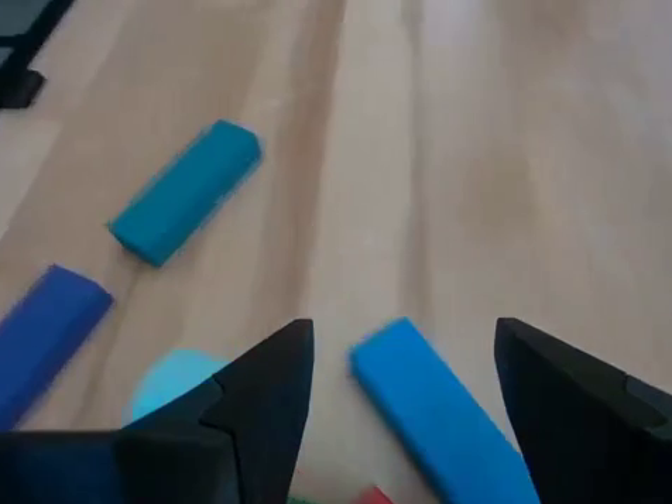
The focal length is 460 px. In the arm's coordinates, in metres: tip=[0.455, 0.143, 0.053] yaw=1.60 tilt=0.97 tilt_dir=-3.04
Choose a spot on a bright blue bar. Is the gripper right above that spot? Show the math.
Bright blue bar: at (436, 410)
Spot straight below the gripper: (407, 389)
Offset right in the image ≈ 0.009 m
Offset up in the image ≈ -0.006 m
Image right, in the arm's axes = (cos(yaw), sin(yaw)) = (cos(1.60), sin(1.60)) = (-0.029, 1.000)
Image up, in the arm's axes = (-sin(yaw), cos(yaw)) = (-1.000, -0.029)
Move = offset right · image right + offset up · image up = 0.009 · (-0.029, 1.000) + (-0.006) · (-1.000, -0.029) = (0.006, 0.009) m
Goal = tip + move = (0.455, 0.143) + (0.006, 0.009) = (0.461, 0.152) m
Distance to move = √(0.006² + 0.009²) = 0.011 m
Lined up (within 0.02 m)? 0.011 < 0.02, so yes
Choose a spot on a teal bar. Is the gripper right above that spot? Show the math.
Teal bar: at (182, 191)
Spot straight below the gripper: (407, 389)
Offset right in the image ≈ -0.088 m
Offset up in the image ≈ 0.084 m
Image right, in the arm's axes = (cos(yaw), sin(yaw)) = (cos(1.60), sin(1.60)) = (-0.029, 1.000)
Image up, in the arm's axes = (-sin(yaw), cos(yaw)) = (-1.000, -0.029)
Move = offset right · image right + offset up · image up = -0.088 · (-0.029, 1.000) + 0.084 · (-1.000, -0.029) = (-0.081, -0.090) m
Goal = tip + move = (0.455, 0.143) + (-0.081, -0.090) = (0.374, 0.053) m
Distance to move = √((-0.081)² + (-0.090)²) = 0.121 m
Lined up (within 0.02 m)? 0.121 ≥ 0.02, so no
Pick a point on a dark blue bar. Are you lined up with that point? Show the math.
Dark blue bar: at (27, 346)
Spot straight below the gripper: (407, 389)
Offset right in the image ≈ -0.130 m
Offset up in the image ≈ 0.017 m
Image right, in the arm's axes = (cos(yaw), sin(yaw)) = (cos(1.60), sin(1.60)) = (-0.029, 1.000)
Image up, in the arm's axes = (-sin(yaw), cos(yaw)) = (-1.000, -0.029)
Move = offset right · image right + offset up · image up = -0.130 · (-0.029, 1.000) + 0.017 · (-1.000, -0.029) = (-0.013, -0.130) m
Goal = tip + move = (0.455, 0.143) + (-0.013, -0.130) = (0.442, 0.013) m
Distance to move = √((-0.013)² + (-0.130)²) = 0.131 m
Lined up (within 0.02 m)? 0.131 ≥ 0.02, so no
